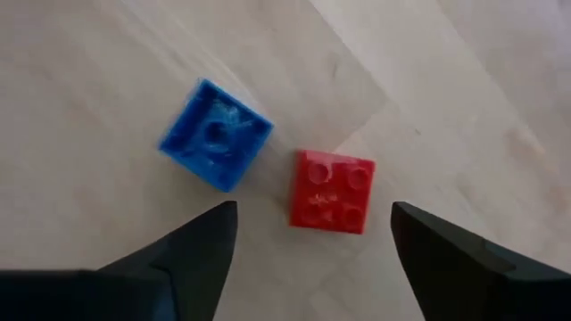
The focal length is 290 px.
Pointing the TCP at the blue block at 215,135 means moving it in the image up.
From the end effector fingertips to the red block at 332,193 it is 1.3cm.
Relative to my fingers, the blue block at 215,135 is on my left.
